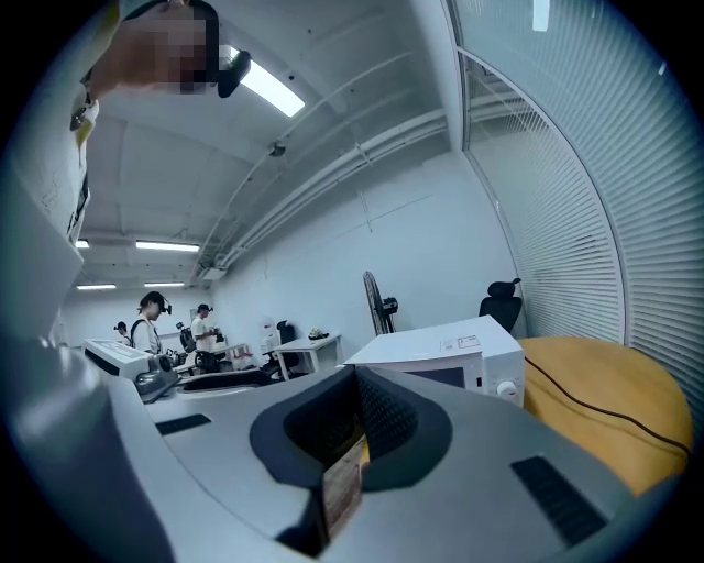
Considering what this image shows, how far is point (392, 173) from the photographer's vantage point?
217.5 cm

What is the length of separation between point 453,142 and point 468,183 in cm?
56.3

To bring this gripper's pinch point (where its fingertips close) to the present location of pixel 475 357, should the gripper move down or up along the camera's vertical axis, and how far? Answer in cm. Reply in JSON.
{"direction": "down", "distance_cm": 12.2}

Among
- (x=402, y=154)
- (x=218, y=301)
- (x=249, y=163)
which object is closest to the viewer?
(x=402, y=154)

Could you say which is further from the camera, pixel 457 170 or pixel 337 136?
pixel 337 136

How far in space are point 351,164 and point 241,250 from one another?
121.49 inches

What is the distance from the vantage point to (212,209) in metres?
3.112

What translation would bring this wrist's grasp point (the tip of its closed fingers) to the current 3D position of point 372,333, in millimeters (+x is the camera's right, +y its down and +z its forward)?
(303, 737, 2243)

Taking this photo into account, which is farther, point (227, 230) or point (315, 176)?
point (227, 230)

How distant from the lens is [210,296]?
560.8 cm

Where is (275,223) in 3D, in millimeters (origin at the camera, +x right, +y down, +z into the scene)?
(-1423, -1050, 2806)

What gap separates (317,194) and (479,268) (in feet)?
8.021

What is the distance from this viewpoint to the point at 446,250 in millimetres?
1822

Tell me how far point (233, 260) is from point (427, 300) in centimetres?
450.9

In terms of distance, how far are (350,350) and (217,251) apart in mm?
4593

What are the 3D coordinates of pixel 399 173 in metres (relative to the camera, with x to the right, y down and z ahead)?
(0.698, -1.572, 2.115)

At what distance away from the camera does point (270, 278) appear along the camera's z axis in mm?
3541

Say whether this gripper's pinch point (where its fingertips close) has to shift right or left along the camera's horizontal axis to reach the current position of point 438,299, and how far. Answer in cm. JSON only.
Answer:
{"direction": "right", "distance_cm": 106.3}

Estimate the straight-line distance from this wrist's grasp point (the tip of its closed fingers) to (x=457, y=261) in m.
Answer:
2.087

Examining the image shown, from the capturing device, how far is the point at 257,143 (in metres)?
2.097

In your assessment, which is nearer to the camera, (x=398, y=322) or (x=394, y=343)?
(x=394, y=343)

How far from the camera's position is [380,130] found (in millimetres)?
2026

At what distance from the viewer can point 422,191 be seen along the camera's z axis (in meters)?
1.953

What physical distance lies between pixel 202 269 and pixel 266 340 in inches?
130.97

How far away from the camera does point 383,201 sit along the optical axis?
224.5cm

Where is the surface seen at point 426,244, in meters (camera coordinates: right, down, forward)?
(0.933, -0.450, 1.948)

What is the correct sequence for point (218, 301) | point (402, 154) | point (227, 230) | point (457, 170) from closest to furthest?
point (457, 170)
point (402, 154)
point (227, 230)
point (218, 301)
